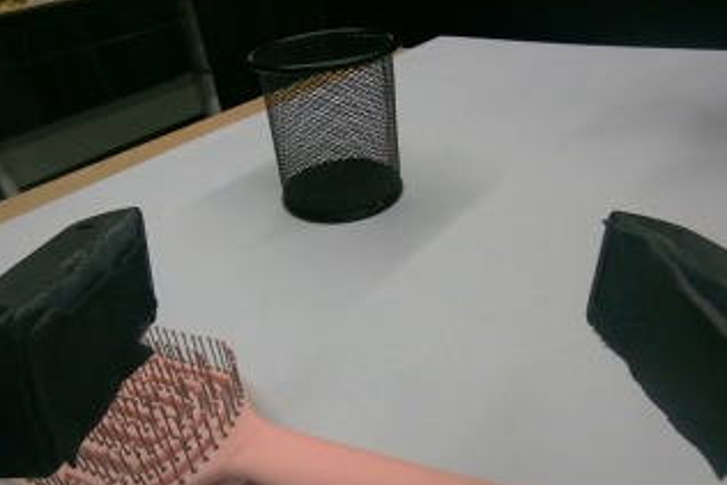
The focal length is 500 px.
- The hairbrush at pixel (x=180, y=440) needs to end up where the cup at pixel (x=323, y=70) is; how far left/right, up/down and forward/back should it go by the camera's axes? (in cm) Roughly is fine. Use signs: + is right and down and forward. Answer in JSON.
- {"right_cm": 5, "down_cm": -16, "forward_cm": 8}
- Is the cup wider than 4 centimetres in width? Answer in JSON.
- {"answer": true}
